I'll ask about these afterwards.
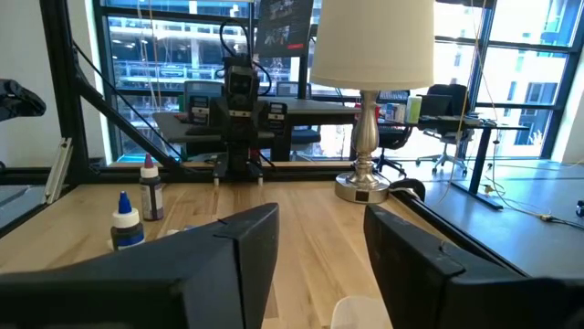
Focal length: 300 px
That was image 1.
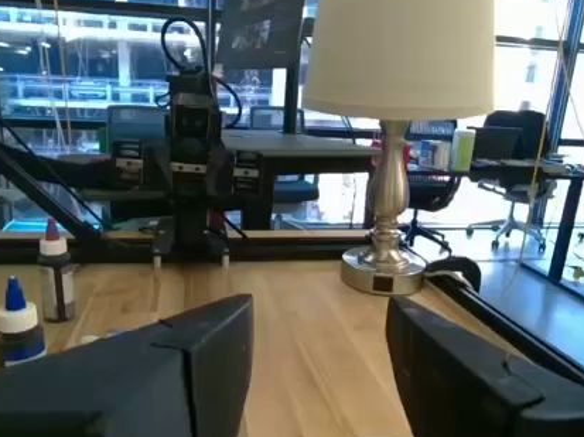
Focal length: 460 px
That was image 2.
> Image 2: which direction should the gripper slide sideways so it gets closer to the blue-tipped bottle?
left
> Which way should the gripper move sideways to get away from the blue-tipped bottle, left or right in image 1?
right
